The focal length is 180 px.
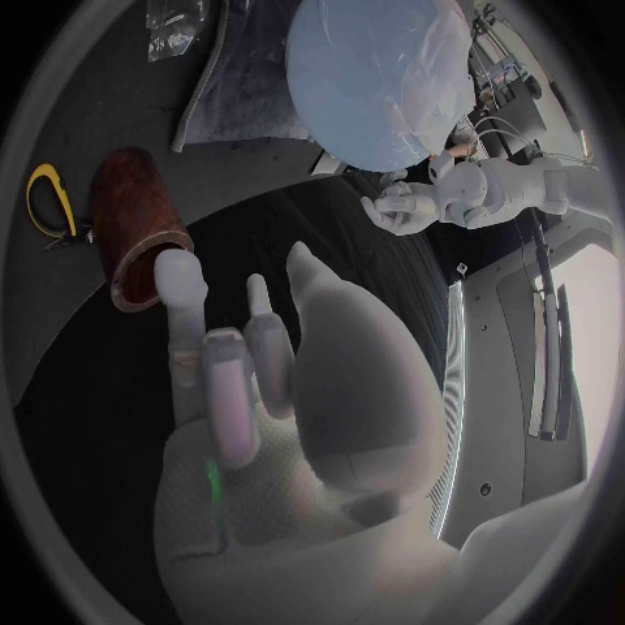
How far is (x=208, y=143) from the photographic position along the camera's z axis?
15.9 centimetres

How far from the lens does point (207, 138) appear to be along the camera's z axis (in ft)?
0.491
